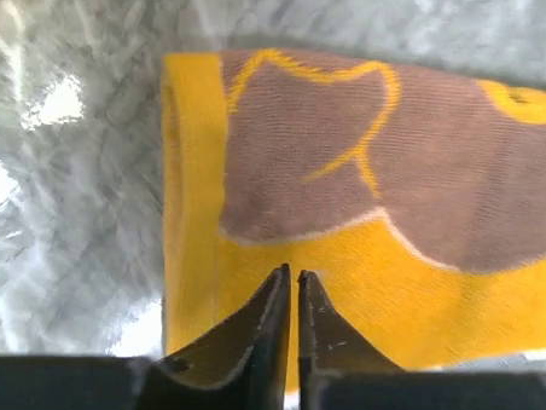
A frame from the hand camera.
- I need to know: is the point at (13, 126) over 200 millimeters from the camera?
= nope
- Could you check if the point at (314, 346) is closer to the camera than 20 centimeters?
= yep
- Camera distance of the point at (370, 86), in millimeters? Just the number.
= 156
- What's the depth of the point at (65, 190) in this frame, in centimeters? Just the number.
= 14.6
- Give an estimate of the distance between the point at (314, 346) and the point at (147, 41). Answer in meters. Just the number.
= 0.102
